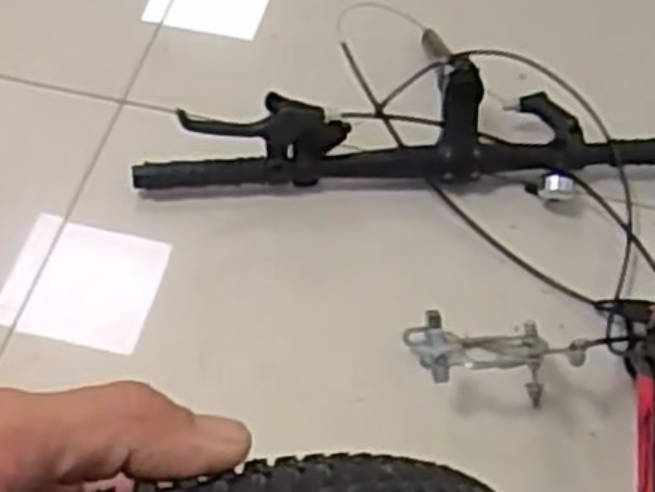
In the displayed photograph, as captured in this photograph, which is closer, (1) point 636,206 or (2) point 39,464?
(2) point 39,464

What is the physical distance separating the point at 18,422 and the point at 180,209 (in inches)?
28.19

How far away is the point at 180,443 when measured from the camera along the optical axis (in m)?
0.254

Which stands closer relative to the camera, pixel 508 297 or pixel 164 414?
pixel 164 414

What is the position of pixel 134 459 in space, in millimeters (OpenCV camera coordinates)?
(-48, 53, 250)

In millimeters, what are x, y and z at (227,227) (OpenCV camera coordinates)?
(-94, -18, 945)

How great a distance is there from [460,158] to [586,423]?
270 millimetres

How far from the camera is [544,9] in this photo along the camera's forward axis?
1.323 meters

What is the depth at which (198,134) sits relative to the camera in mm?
918

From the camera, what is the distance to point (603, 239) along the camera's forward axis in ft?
3.005

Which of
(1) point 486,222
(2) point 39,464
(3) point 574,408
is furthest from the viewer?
(1) point 486,222

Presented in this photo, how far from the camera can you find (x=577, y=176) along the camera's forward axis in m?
0.937

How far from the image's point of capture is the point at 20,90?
102.0cm

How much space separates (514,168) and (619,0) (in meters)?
0.440

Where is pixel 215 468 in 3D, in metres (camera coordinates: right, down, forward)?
(-0.029, 0.057, 0.258)

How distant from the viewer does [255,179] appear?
3.116 ft

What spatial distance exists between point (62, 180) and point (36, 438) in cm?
73.4

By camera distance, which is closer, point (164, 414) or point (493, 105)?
point (164, 414)

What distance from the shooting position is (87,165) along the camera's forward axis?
95.3 centimetres

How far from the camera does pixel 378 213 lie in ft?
3.084

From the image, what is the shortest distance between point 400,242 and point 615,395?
230 mm

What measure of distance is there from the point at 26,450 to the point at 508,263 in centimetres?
69.1

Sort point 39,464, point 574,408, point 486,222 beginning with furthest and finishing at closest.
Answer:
point 486,222 → point 574,408 → point 39,464
